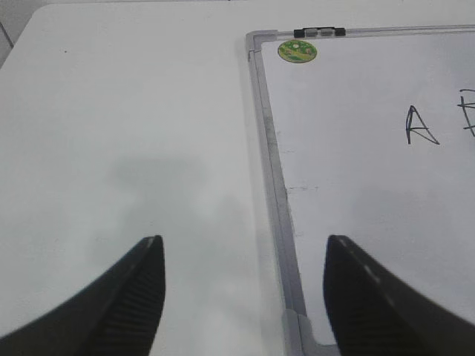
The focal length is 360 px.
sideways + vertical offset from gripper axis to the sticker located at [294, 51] right 7.3 centimeters, then up 3.9 centimeters
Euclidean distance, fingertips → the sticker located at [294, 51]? 43.4 centimeters
